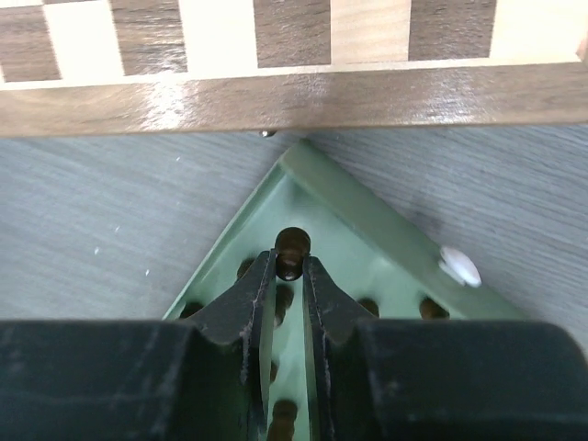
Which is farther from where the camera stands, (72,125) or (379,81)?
(72,125)

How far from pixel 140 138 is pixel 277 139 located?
75 mm

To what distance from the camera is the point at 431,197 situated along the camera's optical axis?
7.30 inches

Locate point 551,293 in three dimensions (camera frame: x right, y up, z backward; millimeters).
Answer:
(141, -40, -195)

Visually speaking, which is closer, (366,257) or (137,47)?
(137,47)

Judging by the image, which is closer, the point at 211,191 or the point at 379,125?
the point at 379,125

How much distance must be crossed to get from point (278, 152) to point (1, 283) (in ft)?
0.710

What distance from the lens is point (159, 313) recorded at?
0.236 metres

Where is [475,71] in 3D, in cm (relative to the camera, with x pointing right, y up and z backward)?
(7.1, 5.9, -14.0)

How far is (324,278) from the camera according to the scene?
4.44 inches

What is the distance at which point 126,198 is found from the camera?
209 mm

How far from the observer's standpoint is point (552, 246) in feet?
0.610

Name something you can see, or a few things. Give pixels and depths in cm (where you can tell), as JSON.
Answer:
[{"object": "board", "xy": [277, 101], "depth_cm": 15.4}, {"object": "tray", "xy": [367, 217]}]

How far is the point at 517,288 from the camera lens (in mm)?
197

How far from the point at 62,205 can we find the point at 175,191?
0.075 meters

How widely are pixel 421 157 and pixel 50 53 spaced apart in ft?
0.586

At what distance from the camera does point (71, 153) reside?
0.203 metres

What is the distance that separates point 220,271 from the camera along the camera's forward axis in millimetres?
216
